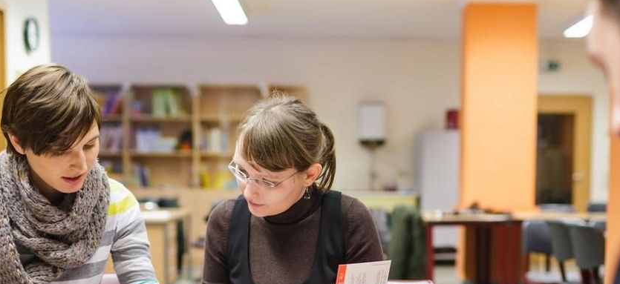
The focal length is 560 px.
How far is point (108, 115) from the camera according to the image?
7704 mm

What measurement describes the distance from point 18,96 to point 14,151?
207 mm

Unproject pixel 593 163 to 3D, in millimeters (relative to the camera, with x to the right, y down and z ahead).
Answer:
(3991, 303, 7766)

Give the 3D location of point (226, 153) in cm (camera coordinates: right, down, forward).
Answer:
(-114, 17, 775)

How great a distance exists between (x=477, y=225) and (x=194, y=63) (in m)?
4.67

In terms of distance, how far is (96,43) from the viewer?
315 inches

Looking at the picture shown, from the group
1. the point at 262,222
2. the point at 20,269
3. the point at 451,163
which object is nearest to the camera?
the point at 20,269

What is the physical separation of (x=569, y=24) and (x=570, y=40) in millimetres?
1944

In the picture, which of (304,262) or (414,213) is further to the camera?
(414,213)

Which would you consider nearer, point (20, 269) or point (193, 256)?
point (20, 269)

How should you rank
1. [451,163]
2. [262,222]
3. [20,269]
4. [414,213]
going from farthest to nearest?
[451,163] > [414,213] > [262,222] > [20,269]

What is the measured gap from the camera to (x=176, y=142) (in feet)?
25.6

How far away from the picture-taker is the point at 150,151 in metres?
7.67

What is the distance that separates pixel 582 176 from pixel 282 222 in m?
7.34

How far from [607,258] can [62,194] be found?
104 inches

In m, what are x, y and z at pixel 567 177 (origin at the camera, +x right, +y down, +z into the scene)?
(3.68, 0.51, 7.90)

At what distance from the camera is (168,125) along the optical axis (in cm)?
796

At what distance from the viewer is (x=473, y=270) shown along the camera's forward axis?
20.2 feet

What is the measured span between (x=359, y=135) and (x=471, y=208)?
2717mm

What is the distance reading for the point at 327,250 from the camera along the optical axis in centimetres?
157

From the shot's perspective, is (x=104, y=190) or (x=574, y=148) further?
(x=574, y=148)

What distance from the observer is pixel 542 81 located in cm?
792

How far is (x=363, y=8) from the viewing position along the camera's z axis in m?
6.36
